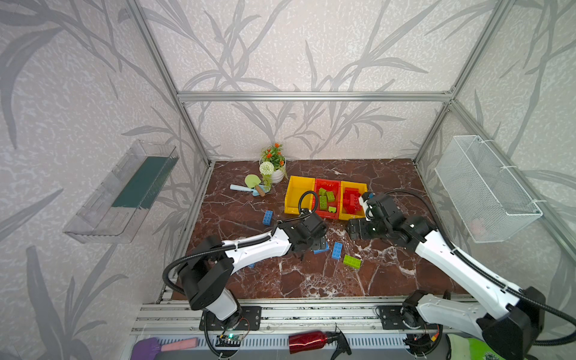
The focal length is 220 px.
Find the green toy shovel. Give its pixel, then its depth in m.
(252, 181), 1.135 m
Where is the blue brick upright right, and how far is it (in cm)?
(336, 254), 88.1 cm
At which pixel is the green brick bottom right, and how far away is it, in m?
(349, 260), 0.866 m
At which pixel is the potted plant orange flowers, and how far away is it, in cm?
(272, 165), 100.8 cm
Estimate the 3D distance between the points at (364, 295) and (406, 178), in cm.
64.0
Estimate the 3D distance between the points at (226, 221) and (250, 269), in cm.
25.7
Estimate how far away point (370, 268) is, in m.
0.863
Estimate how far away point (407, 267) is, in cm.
86.3
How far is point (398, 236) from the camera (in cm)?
53.3
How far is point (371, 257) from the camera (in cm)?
89.1
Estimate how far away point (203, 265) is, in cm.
48.2
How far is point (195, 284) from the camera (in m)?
0.445
